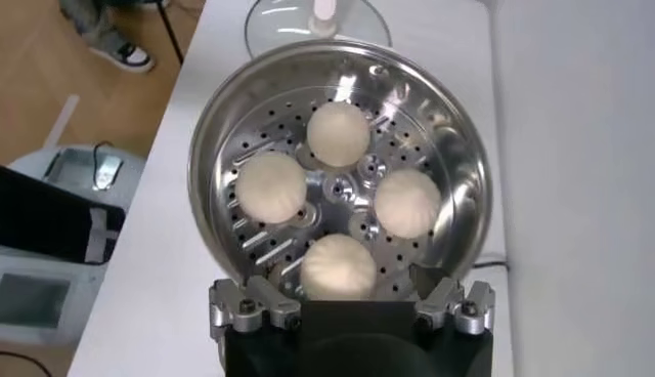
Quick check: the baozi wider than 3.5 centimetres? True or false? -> True
